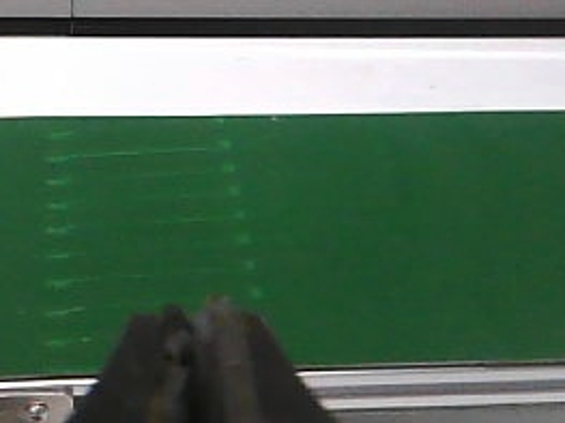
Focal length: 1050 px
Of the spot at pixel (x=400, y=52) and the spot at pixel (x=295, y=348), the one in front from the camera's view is the spot at pixel (x=295, y=348).
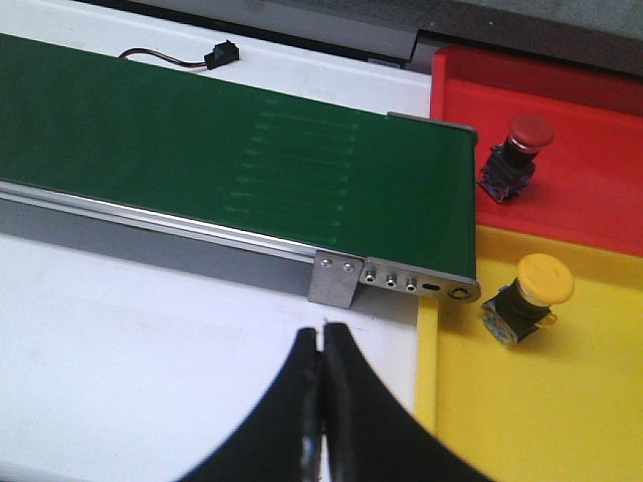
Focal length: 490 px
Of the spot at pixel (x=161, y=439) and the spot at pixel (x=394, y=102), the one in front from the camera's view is the spot at pixel (x=161, y=439).
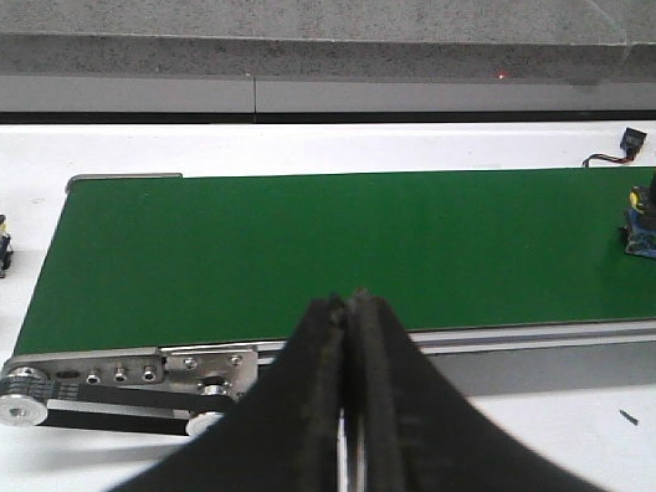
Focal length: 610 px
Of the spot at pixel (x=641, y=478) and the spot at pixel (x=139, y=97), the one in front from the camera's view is the spot at pixel (x=641, y=478).
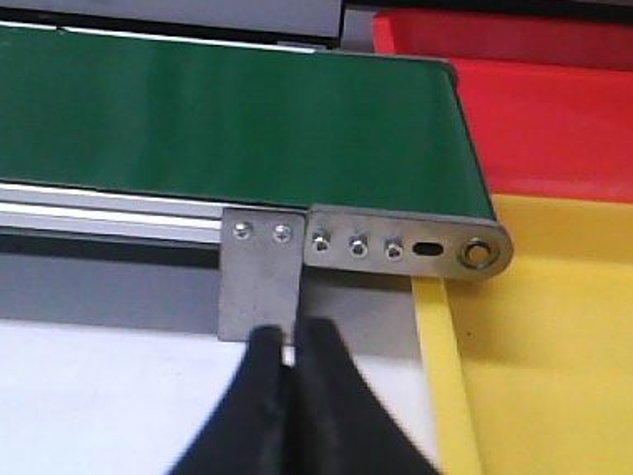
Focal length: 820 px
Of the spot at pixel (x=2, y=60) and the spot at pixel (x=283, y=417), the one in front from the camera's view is the spot at pixel (x=283, y=417).
